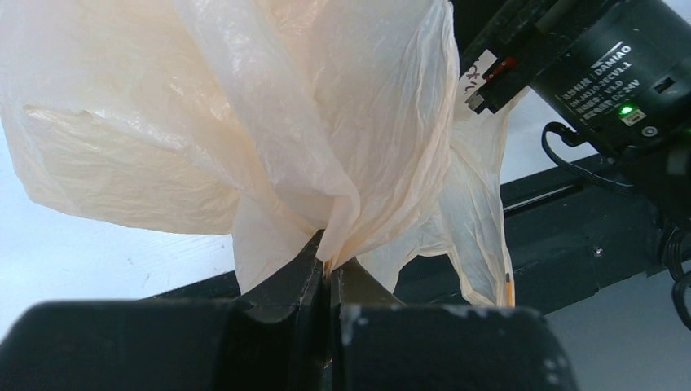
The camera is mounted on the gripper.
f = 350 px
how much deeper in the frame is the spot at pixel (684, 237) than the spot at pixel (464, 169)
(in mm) It's 158 millimeters deeper.
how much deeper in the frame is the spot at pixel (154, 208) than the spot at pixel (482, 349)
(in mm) It's 216 millimeters deeper.
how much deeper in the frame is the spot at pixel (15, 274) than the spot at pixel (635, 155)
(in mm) It's 110 millimeters deeper.
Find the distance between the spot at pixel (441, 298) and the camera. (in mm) Close to 358 millimeters.
